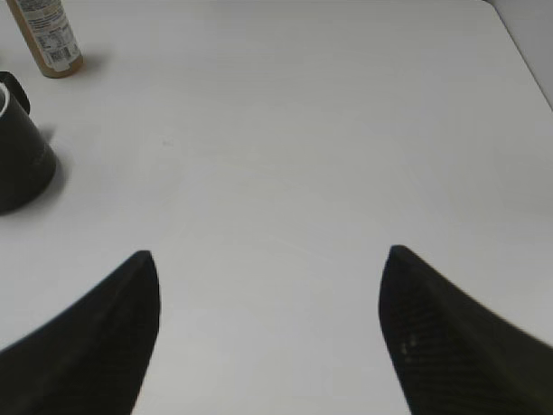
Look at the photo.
Operator: How far is the black mug at pixel 14,155 from me, looking through this camera? I need it in mm. Just the number.
Robot: 366
Operator: How far is the point at 430,234 from me, looking through this camera? I need it in mm. Just the number.
Robot: 381
Operator: How far is the point at 239,104 from me, looking through this camera? I need it in mm. Just the number.
Robot: 485
Operator: How far is the point at 438,210 from me, looking through this camera? I need it in mm. Just the number.
Robot: 395
Operator: How far is the point at 478,13 from me, looking through this camera? I need it in mm. Just the number.
Robot: 585
Operator: How far is the point at 398,192 from me, looking through this camera? I need it in mm. Just the number.
Robot: 408
Operator: Based on this photo, what's the distance between the point at 453,155 and the black mug at pixel 14,155? I need it in mm. Just the number.
Robot: 394
Operator: How far does the point at 453,155 lie from the point of view of this shot? I need it in mm. Just the number.
Robot: 434
